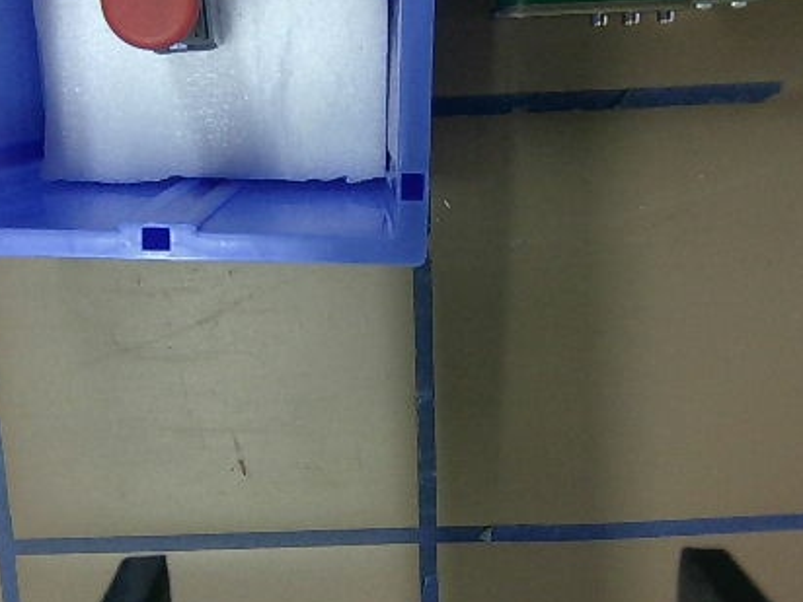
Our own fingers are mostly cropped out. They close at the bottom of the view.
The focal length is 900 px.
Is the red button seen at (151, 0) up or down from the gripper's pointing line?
Up.
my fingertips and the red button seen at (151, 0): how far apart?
Approximately 0.259 m.
